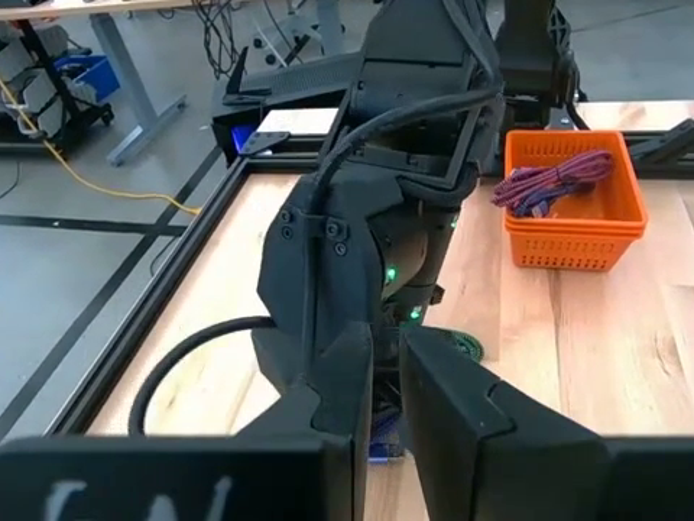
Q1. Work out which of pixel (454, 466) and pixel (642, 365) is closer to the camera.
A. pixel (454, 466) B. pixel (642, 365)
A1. A

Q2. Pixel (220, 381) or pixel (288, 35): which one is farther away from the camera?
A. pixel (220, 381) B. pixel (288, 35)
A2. B

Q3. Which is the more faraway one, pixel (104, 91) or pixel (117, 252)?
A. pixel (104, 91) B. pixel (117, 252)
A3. A

